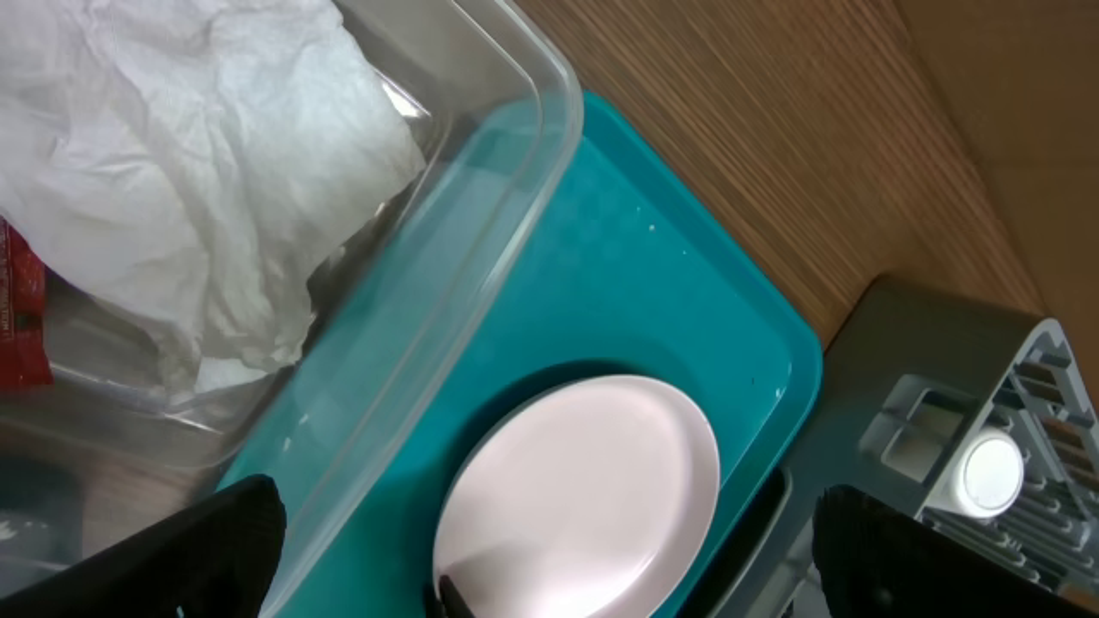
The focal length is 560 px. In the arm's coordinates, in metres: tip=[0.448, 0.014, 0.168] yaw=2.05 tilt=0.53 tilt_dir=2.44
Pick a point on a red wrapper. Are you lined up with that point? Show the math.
Red wrapper: at (31, 363)
Where the gripper would land: (432, 376)
Offset right in the picture ~ -0.099 m
Offset up in the picture ~ 0.000 m
Picture right, in the arm's axes = (cos(yaw), sin(yaw)) = (cos(2.05), sin(2.05)) = (-0.461, 0.887)
Picture up, in the arm's axes = (-sin(yaw), cos(yaw)) = (-0.887, -0.461)
Move = offset right * picture right + offset up * picture up = -0.099 * (-0.461, 0.887) + 0.000 * (-0.887, -0.461) = (0.046, -0.088) m
Target = tip + move = (0.448, 0.014) + (0.046, -0.088) = (0.494, -0.074) m
Distance to move = sqrt(0.046**2 + (-0.088)**2) = 0.099 m
Lined up (within 0.02 m)? 0.099 >= 0.02, so no
